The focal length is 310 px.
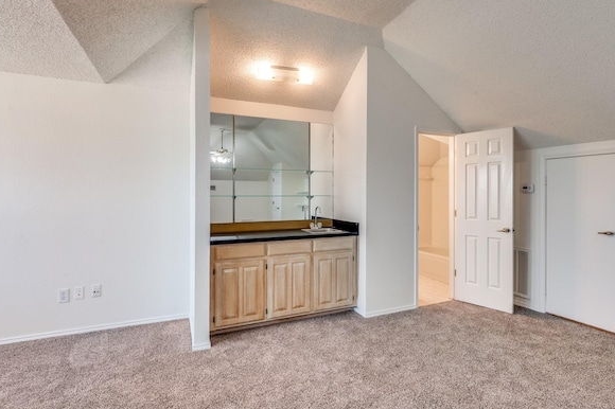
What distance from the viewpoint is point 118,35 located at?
2330 mm

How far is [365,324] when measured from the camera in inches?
120

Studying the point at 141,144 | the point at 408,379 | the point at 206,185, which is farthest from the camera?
the point at 141,144

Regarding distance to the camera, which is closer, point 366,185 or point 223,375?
point 223,375

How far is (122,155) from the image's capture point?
2989mm

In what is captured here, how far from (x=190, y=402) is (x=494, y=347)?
7.69 ft

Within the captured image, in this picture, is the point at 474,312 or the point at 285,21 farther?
the point at 474,312

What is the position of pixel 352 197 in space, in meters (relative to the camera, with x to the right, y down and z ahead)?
(0.50, -0.08, 3.45)

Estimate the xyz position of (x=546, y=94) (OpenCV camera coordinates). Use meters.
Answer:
(2.17, -1.00, 2.78)

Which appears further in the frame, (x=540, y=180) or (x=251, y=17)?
(x=540, y=180)

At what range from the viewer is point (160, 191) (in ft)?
10.3

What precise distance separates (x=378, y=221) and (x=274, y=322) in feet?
4.81

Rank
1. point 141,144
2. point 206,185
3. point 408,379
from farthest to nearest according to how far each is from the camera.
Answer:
point 141,144 → point 206,185 → point 408,379

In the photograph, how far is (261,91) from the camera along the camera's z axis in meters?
3.40

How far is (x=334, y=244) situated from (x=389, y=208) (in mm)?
717

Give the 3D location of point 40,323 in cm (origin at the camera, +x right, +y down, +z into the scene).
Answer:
(-234, 104, 275)

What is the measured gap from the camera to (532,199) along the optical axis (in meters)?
3.43

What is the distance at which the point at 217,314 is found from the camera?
2.75 metres

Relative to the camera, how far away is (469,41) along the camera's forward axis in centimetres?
272

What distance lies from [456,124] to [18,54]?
4198mm

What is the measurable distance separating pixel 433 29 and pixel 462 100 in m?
0.89

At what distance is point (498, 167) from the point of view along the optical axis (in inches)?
132

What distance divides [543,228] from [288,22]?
11.1ft
